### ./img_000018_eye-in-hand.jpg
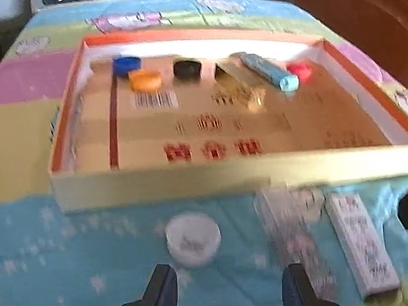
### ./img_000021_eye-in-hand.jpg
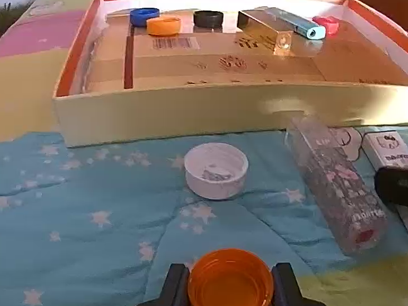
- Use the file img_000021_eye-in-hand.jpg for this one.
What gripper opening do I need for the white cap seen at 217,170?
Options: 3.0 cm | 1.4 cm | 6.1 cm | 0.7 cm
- 3.0 cm
